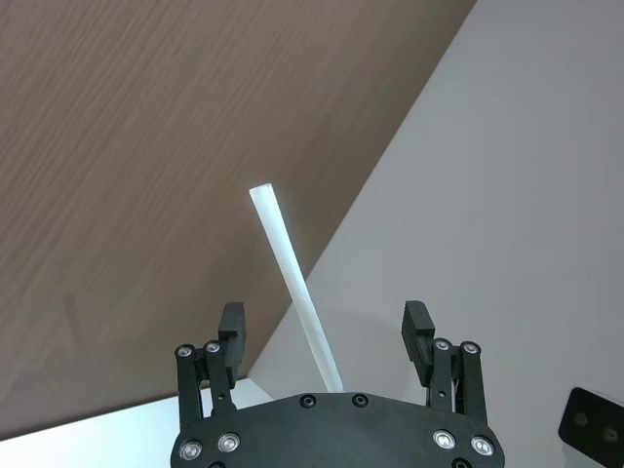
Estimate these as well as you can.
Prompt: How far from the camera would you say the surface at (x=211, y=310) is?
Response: 55.4 centimeters

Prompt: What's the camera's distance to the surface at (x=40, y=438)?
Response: 38.3 centimeters

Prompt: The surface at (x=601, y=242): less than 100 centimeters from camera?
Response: yes

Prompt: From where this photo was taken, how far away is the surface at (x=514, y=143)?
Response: 68.8 centimeters

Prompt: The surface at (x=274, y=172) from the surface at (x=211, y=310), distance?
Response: 22.1 centimeters

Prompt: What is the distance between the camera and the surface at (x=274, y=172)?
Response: 50.2 centimeters

